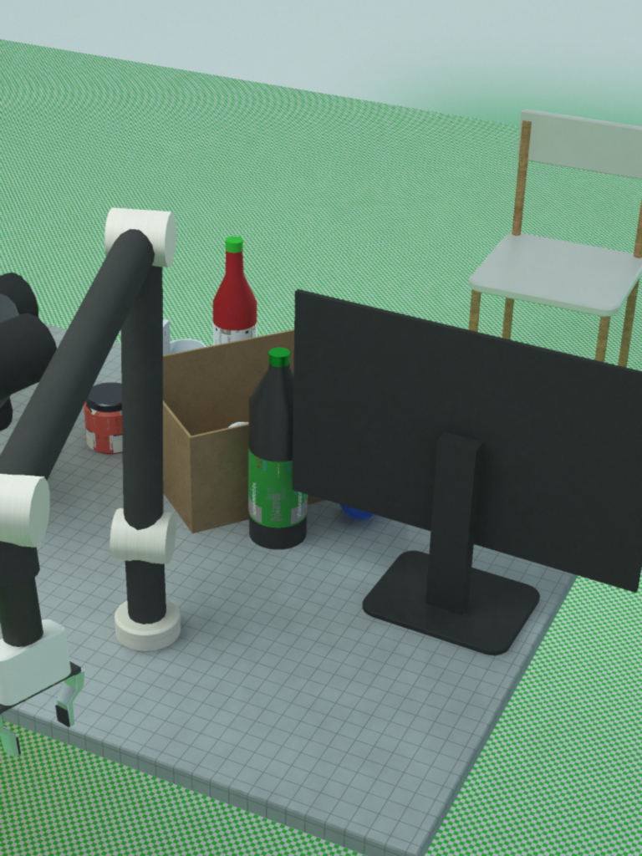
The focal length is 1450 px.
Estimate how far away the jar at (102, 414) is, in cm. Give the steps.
Physical span ≈ 11.7 cm
Opposite edges: (102, 383), (103, 453)
Apparent span = √((103 - 102)² + (453 - 383)²) = 70 px
Distance from the camera = focal length · physical span / apparent span = 1450 · 11.7 / 70 = 242.4 cm
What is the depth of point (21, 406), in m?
2.529
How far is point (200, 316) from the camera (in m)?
4.965
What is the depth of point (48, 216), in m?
5.699
